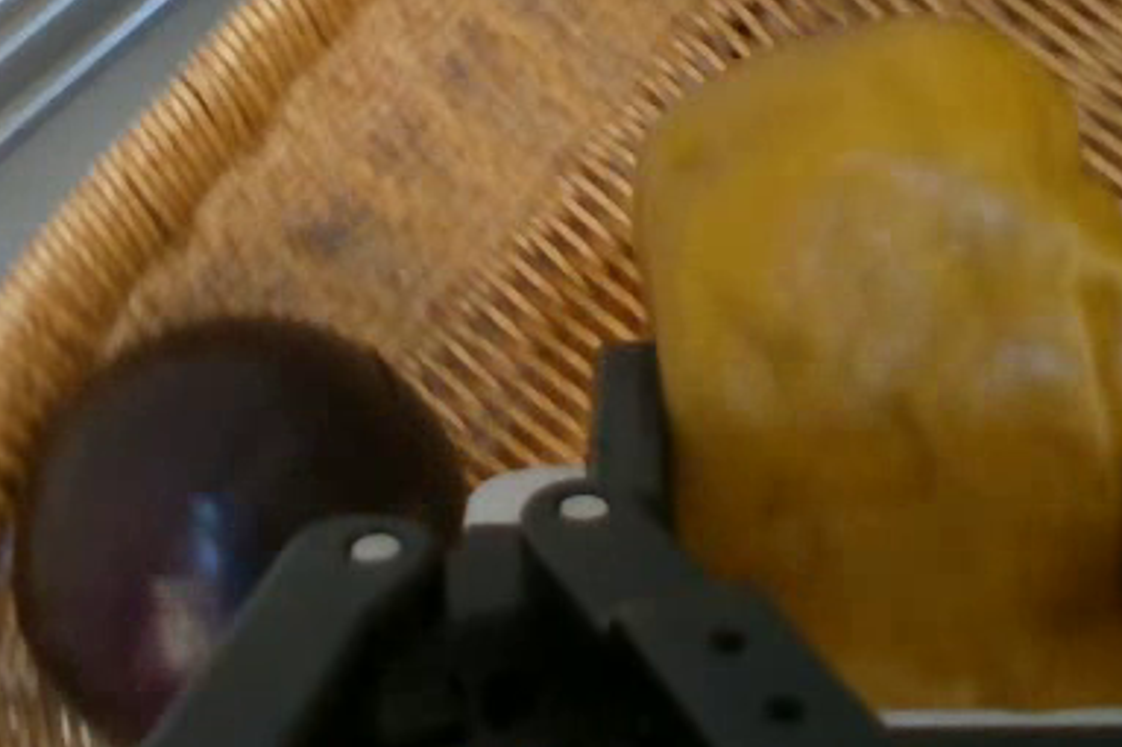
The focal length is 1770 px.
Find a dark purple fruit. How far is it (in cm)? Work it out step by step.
Pixel: (232, 435)
Edges: (18, 619), (397, 375)
Size in the image = √((397 − 18)² + (619 − 375)²) = 451 px
Actual size ≈ 7.4 cm
Depth = focal length × actual size ÷ size in the image = 1770 × 7.4 ÷ 451 = 29.0 cm
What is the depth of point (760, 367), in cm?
16.2
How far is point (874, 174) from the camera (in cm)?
16.5
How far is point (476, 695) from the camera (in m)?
0.14
